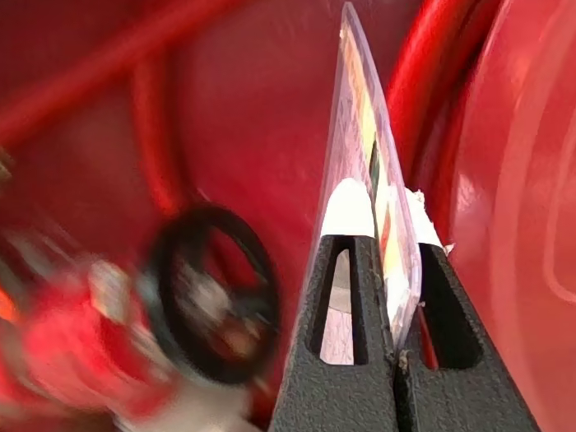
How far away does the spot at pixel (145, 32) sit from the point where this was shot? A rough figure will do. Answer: about 28 cm
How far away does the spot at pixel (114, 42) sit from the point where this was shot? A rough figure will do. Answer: about 29 cm
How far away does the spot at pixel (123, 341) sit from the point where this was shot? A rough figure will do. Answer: about 34 cm
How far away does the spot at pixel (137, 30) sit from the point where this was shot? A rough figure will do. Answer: about 28 cm
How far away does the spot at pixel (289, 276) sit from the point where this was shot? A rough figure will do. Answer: about 38 cm
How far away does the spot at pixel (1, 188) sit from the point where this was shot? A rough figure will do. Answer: about 34 cm
